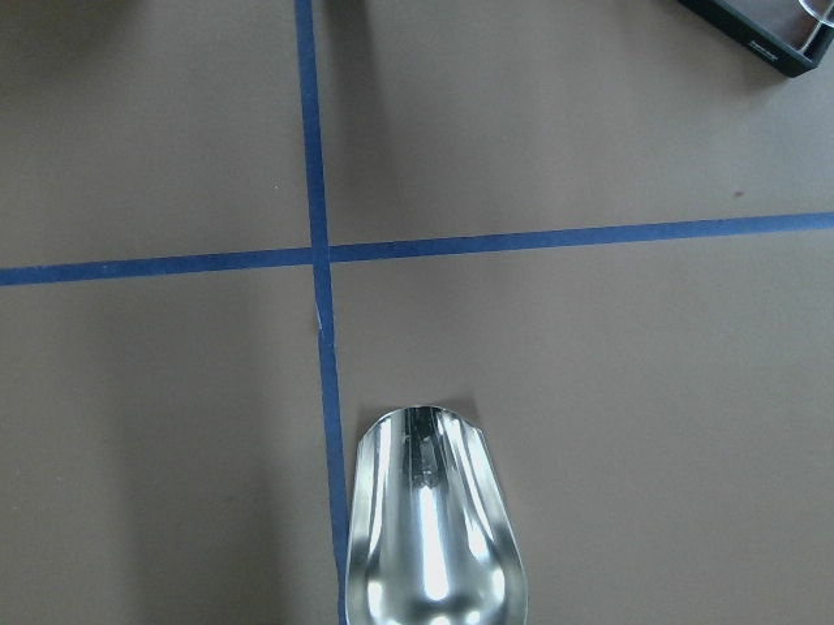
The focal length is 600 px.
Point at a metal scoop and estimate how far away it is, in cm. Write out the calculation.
Location: (430, 534)
Opposite edges: (349, 514), (507, 514)
Size in the image = 507 − 349 = 158 px
True size ≈ 9.1 cm
Depth = focal length × true size / size in the image = 600 × 9.1 / 158 = 34.6 cm
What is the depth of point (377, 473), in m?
0.346
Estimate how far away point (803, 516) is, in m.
0.375
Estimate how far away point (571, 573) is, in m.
0.365
